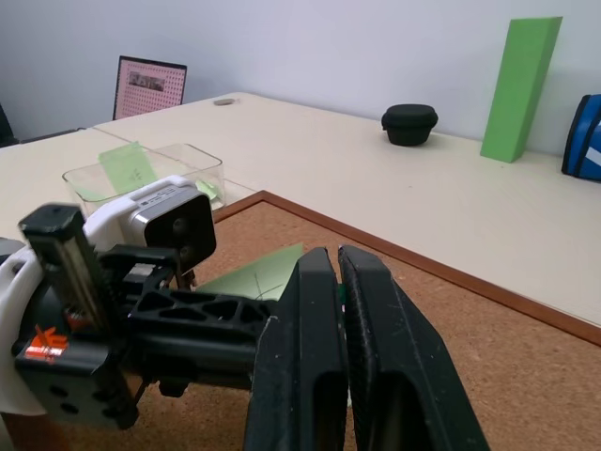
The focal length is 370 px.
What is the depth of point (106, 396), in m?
0.111
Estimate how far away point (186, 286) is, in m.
0.160
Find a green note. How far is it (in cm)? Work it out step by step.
Position in the image: (531, 37)
Endpoints: (497, 80), (541, 91)
Size in the image = sqrt((541 - 497)^2 + (91 - 80)^2) = 45 px
Actual size: about 5.3 cm
Depth = focal length * actual size / size in the image = 370 * 5.3 / 45 = 43.6 cm
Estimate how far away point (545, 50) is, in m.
0.409
